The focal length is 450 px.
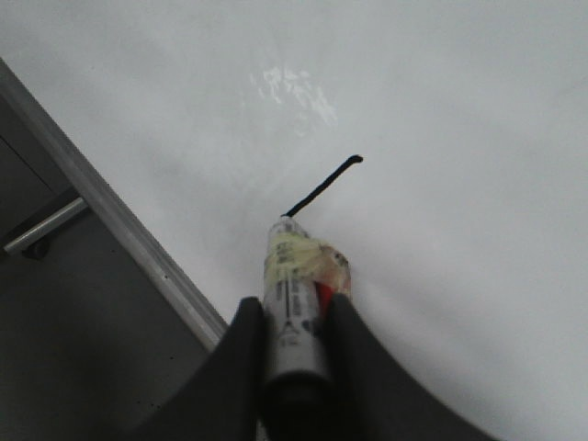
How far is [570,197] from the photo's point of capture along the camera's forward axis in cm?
15.1

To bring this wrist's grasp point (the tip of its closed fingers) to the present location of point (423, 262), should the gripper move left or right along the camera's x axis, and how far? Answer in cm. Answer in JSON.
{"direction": "right", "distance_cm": 4.9}

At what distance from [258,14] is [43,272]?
1.219 metres

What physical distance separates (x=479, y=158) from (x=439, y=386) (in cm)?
9.0

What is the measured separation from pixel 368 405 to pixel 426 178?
0.120 m

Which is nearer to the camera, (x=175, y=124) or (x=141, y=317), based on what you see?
(x=175, y=124)

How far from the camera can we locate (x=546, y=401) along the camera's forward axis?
159 mm

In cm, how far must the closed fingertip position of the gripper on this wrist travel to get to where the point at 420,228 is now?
8.0

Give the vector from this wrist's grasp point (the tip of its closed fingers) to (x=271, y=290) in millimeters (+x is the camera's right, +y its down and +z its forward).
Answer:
(-8, -10, 3)

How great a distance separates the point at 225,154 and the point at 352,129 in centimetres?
6.9

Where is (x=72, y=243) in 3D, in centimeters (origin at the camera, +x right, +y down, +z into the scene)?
(-60.6, 8.8, 121.8)

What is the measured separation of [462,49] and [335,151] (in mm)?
62

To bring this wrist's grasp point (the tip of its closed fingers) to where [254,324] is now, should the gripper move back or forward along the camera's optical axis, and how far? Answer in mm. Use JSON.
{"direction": "back", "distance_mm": 20}

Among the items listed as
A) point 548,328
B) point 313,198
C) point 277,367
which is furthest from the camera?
point 313,198

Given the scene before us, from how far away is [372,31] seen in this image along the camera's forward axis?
18.2 cm

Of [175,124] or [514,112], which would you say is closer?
[514,112]

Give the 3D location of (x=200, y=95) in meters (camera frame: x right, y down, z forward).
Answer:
(-0.049, -0.059, 0.230)

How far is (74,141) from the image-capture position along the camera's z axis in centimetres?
28.9

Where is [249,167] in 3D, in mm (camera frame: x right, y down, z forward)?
(-23, -21, 217)

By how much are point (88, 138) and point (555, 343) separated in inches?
10.54

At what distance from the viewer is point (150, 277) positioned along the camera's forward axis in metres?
0.254

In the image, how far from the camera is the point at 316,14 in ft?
0.637

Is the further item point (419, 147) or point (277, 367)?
point (419, 147)

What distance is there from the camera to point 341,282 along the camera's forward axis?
0.447 ft

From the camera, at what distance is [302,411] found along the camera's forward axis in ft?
0.282

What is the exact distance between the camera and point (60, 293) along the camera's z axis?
1174 mm

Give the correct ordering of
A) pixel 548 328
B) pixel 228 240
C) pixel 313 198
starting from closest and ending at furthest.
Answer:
pixel 548 328, pixel 313 198, pixel 228 240
